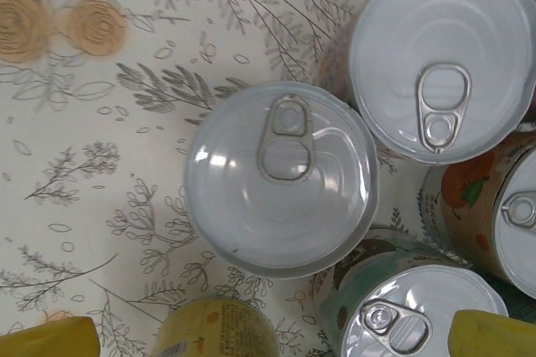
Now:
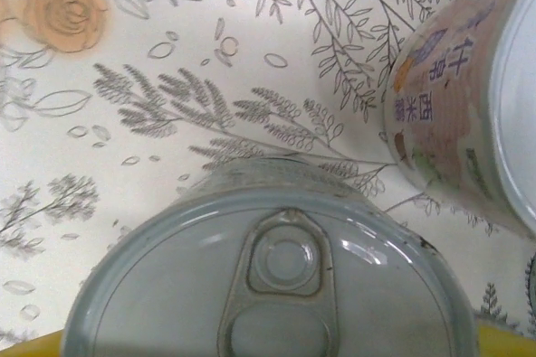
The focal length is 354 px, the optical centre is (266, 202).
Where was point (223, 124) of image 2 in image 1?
[207, 102]
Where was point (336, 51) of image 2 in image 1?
[281, 52]
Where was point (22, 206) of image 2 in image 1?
[63, 166]
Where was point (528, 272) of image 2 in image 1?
[419, 199]
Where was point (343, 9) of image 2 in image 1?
[284, 25]
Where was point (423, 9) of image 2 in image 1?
[335, 24]
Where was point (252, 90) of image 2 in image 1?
[226, 79]
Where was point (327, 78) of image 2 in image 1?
[276, 70]
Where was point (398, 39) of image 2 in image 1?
[321, 43]
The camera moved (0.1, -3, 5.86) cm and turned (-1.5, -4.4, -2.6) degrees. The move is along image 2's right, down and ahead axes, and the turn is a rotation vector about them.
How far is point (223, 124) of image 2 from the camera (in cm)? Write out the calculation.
In image 1: (207, 102)
Lens distortion: small
With the camera's turn undone = (207, 102) rotated by (1.5, 4.4, 2.6) degrees = (239, 91)
Parallax in y = 91 − 124 = -33 px
Pixels from centre = 91 − 202 = -111 px
Depth = (focal length × move down − pixels from centre × move ahead) / parallax = (354 × (-3) − (-111) × 5.86) / (-33) = (-1062 − (-650.46)) / (-33) = -411.54 / (-33) = 12.5 cm
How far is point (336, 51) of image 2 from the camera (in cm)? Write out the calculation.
In image 1: (281, 52)
Lens distortion: small
With the camera's turn undone = (281, 52) rotated by (1.5, 4.4, 2.6) degrees = (316, 41)
Parallax in x = 316 − 336 = -20 px
Pixels from centre = 316 − 266 = 50 px
Depth = (focal length × move right − pixels from centre × move ahead) / parallax = (354 × 0.1 − 50 × 5.86) / (-20) = (35.4 − 293) / (-20) = -257.6 / (-20) = 12.9 cm
